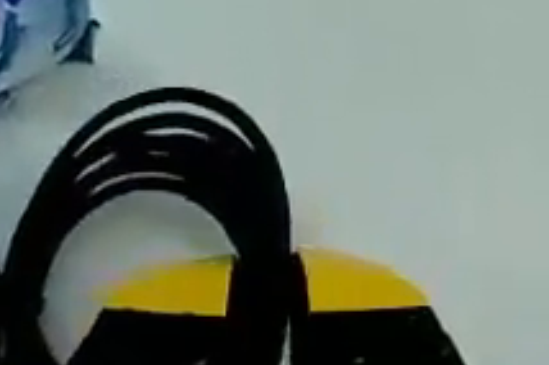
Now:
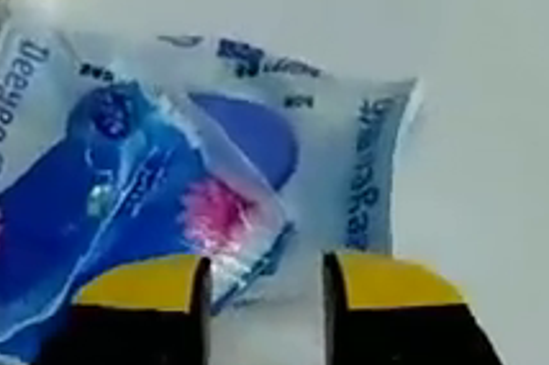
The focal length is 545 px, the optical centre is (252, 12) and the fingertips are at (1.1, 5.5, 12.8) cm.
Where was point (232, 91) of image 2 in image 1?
out of view
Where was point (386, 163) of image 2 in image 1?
out of view
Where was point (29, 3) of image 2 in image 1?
out of view
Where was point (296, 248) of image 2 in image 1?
[28, 43]
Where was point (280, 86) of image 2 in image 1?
out of view
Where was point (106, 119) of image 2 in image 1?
out of view
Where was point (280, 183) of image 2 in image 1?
out of view
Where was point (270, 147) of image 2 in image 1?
out of view
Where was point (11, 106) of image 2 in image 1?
out of view
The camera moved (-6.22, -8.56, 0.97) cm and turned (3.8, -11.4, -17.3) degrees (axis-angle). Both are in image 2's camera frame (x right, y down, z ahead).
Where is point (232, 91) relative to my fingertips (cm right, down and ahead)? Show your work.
Same point in image 1: out of view, so can't triangulate
Depth ≈ 25.6 cm
Right of the camera = (x − centre x) × depth ÷ focal length = (232 − 252) × 25.6 ÷ 545 = -0.9 cm
Down from the camera = (y − centre y) × depth ÷ focal length = (91 − 12) × 25.6 ÷ 545 = 3.7 cm
From the fingertips = (right, down, depth) − fingertips = (-0.9, 3.7, 25.6) − (1.1, 5.5, 12.8) = (-2.0, -1.8, 12.8) cm
Would the fingertips close on that exact spot? no
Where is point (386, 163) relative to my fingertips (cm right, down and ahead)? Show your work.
Same point in image 1: out of view, so can't triangulate
Depth ≈ 19.8 cm
Right of the camera ≈ 5.1 cm
Down from the camera ≈ 5.8 cm
From the fingertips = (right, down, depth) − fingertips = (5.1, 5.8, 19.8) − (1.1, 5.5, 12.8) = (4.0, 0.3, 7.0) cm
Would the fingertips close on that exact spot? no
